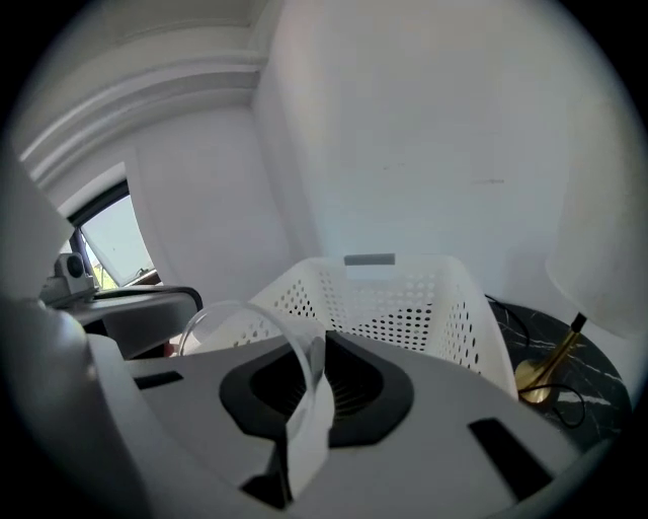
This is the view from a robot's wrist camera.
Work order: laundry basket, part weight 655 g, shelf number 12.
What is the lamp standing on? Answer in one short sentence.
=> The lamp is standing on a dark round table.
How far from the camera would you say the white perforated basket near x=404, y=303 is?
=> 22.8 cm
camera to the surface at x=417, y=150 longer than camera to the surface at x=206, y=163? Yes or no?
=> no
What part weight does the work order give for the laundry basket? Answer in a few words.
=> 655 g
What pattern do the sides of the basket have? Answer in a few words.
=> Rows of small holes
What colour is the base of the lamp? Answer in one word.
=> Gold
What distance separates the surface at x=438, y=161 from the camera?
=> 28.4 cm
